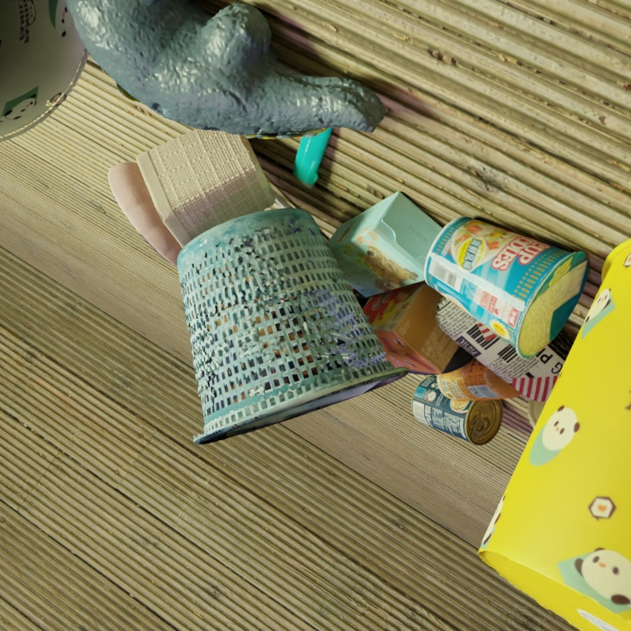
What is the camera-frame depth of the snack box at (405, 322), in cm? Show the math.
Edges: (401, 287), (431, 374)
Actual size parallel to the image plane ≈ 10.1 cm
Apparent size = sqrt((431 - 401)^2 + (374 - 287)^2) = 92 px
Focal length ≈ 800 px
Depth = focal length * actual size / apparent size = 800 * 10.1 / 92 = 87.8 cm
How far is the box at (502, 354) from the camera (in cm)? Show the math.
Edges: (436, 313), (572, 344)
Actual size parallel to the image plane ≈ 13.8 cm
Apparent size = sqrt((572 - 436)^2 + (344 - 313)^2) = 139 px
Depth = focal length * actual size / apparent size = 800 * 13.8 / 139 = 79.4 cm
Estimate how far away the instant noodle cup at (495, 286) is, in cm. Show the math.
Edges: (425, 262), (574, 307)
Actual size parallel to the image plane ≈ 13.3 cm
Apparent size = sqrt((574 - 425)^2 + (307 - 262)^2) = 156 px
Depth = focal length * actual size / apparent size = 800 * 13.3 / 156 = 68.2 cm
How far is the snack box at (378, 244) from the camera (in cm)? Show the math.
Edges: (346, 279), (438, 224)
Actual size parallel to the image plane ≈ 11.1 cm
Apparent size = sqrt((438 - 346)^2 + (279 - 224)^2) = 107 px
Depth = focal length * actual size / apparent size = 800 * 11.1 / 107 = 83.0 cm
